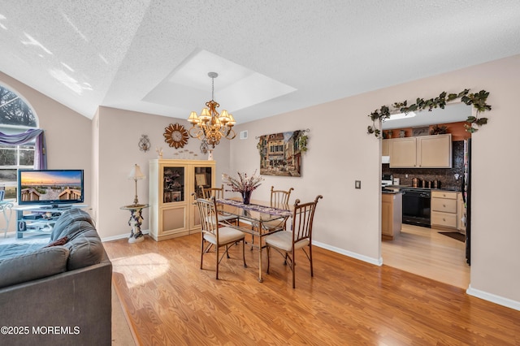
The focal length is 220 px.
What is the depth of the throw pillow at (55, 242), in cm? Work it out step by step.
Endpoints: (45, 247), (68, 238)
True size ≈ 18.8 cm
Size in pixels = √((68 − 45)² + (247 − 238)²) = 25 px
Depth = focal length × true size ÷ size in pixels = 220 × 18.8 ÷ 25 = 165.4 cm
